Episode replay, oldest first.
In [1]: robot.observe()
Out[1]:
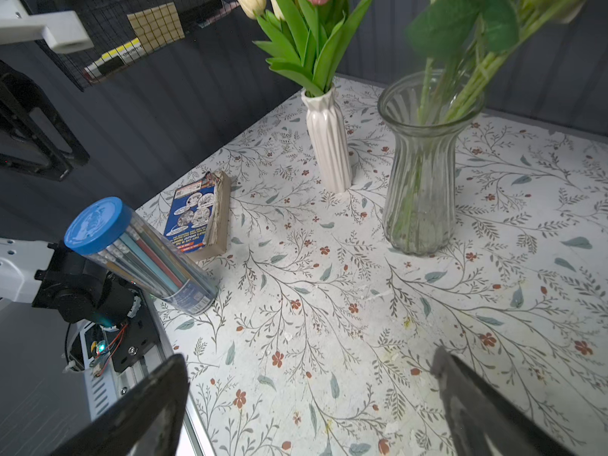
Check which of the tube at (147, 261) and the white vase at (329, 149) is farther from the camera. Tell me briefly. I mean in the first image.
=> It would be the white vase.
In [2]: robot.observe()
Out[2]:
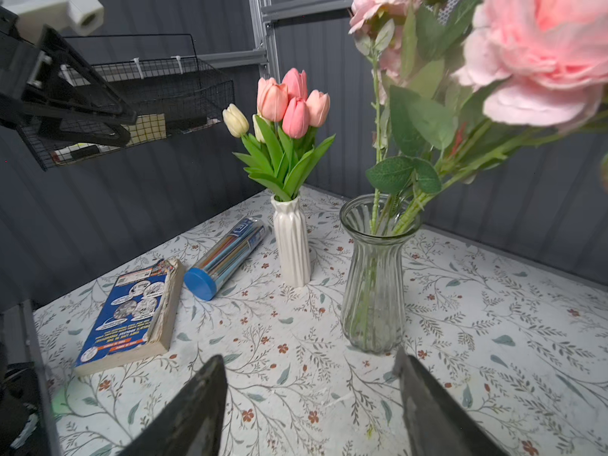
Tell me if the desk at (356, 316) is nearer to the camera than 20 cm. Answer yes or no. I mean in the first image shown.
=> No
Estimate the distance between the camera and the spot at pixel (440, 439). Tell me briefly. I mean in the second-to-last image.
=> About 26.2 cm from the camera.
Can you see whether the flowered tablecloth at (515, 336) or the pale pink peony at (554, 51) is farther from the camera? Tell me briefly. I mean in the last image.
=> The flowered tablecloth is deeper.
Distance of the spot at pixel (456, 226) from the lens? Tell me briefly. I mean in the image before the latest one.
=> 38.7 cm.
